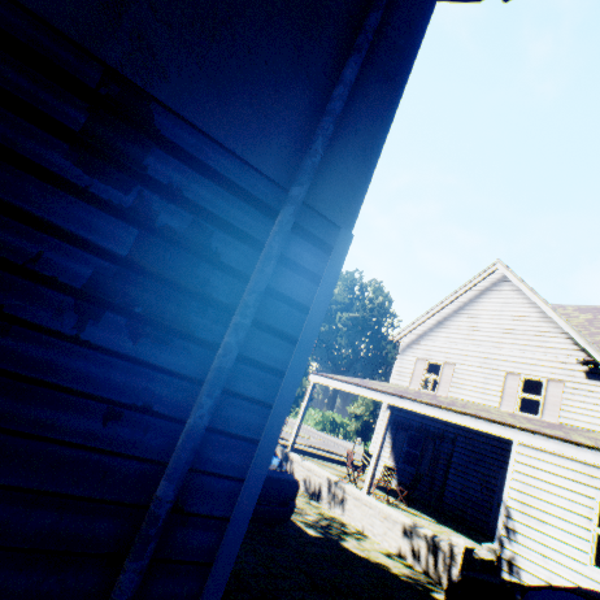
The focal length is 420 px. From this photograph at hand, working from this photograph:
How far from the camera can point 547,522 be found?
386 inches

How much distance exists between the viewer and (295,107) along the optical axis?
293cm

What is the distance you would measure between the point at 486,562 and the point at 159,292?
11307 millimetres

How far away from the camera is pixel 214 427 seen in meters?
2.68

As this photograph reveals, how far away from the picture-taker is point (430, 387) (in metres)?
23.8

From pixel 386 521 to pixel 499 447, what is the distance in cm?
729

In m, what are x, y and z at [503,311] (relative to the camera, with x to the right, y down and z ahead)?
(9.42, 0.49, 18.41)

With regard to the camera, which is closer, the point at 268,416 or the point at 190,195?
the point at 190,195

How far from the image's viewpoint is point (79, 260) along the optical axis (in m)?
2.27

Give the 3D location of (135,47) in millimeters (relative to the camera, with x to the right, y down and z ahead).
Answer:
(-929, -1448, 2363)

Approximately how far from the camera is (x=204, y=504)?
8.73ft

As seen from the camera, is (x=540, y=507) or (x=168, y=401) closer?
(x=168, y=401)

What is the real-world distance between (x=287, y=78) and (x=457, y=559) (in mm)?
10697

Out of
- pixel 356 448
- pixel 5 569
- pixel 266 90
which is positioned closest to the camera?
pixel 5 569

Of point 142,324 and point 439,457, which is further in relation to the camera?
point 439,457

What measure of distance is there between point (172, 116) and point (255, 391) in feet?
5.85

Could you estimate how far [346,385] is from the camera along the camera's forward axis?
56.8ft

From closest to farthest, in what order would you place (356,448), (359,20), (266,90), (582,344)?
(266,90), (359,20), (582,344), (356,448)

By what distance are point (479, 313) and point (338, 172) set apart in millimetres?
18347

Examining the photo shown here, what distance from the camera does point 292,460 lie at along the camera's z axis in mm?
15712

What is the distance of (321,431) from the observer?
226 feet

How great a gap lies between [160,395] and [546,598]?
22.8 feet

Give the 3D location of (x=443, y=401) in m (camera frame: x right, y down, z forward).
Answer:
(5.30, 3.69, 15.11)
